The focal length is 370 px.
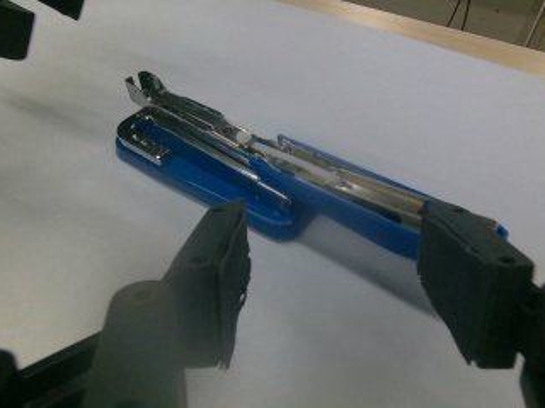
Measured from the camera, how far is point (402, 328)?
14.8cm

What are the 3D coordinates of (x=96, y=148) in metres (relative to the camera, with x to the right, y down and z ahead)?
(-0.110, -0.035, 0.241)

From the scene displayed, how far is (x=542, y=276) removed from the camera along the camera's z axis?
15.9 cm

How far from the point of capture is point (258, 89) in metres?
0.280

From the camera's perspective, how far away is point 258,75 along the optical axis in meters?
0.294

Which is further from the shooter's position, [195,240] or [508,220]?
[508,220]

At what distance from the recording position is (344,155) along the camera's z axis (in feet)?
0.733

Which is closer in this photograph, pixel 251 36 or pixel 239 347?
pixel 239 347

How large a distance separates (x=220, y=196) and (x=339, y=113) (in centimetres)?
11.2

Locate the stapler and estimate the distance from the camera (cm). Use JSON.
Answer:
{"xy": [281, 181], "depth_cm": 17.2}

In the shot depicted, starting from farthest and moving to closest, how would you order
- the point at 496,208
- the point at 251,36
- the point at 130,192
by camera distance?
the point at 251,36 > the point at 130,192 > the point at 496,208

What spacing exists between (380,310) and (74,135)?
22.1 cm

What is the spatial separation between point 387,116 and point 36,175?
0.222 m

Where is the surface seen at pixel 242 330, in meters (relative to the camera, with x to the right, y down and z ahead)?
(-0.012, 0.052, 0.154)

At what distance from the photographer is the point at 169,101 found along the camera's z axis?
8.39 inches

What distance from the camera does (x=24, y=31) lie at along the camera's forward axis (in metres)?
0.165

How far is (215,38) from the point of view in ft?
1.126

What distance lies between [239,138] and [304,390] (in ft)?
0.389
